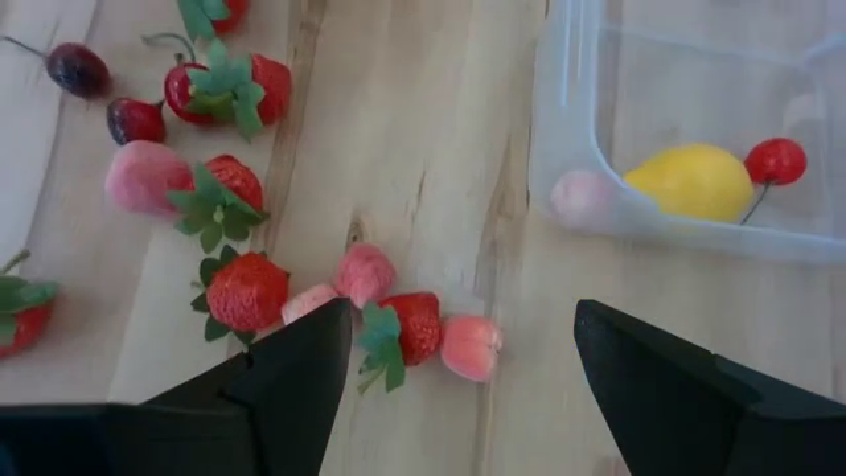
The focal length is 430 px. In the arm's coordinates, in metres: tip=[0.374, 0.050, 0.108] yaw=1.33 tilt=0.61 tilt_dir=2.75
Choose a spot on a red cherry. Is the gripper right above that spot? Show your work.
Red cherry: at (776, 159)
Going straight down, the gripper lands at: (433, 331)
Offset right in the image ≈ 0.177 m
Offset up in the image ≈ 0.087 m
Image right, in the arm's axes = (cos(yaw), sin(yaw)) = (cos(1.33), sin(1.33)) = (0.238, 0.971)
Image up, in the arm's axes = (-sin(yaw), cos(yaw)) = (-0.971, 0.238)
Move = offset right × image right + offset up × image up = 0.177 × (0.238, 0.971) + 0.087 × (-0.971, 0.238) = (-0.042, 0.193) m
Goal = tip + move = (0.374, 0.050) + (-0.042, 0.193) = (0.332, 0.243) m
Distance to move = √((-0.042)² + 0.193²) = 0.198 m
Lined up (within 0.02 m)? 0.198 ≥ 0.02, so no
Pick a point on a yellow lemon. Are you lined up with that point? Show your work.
Yellow lemon: at (690, 181)
Going straight down, the gripper lands at: (433, 331)
Offset right in the image ≈ 0.113 m
Offset up in the image ≈ 0.064 m
Image right, in the arm's axes = (cos(yaw), sin(yaw)) = (cos(1.33), sin(1.33)) = (0.238, 0.971)
Image up, in the arm's axes = (-sin(yaw), cos(yaw)) = (-0.971, 0.238)
Move = offset right × image right + offset up × image up = 0.113 × (0.238, 0.971) + 0.064 × (-0.971, 0.238) = (-0.035, 0.125) m
Goal = tip + move = (0.374, 0.050) + (-0.035, 0.125) = (0.339, 0.175) m
Distance to move = √((-0.035)² + 0.125²) = 0.130 m
Lined up (within 0.02 m)? 0.130 ≥ 0.02, so no
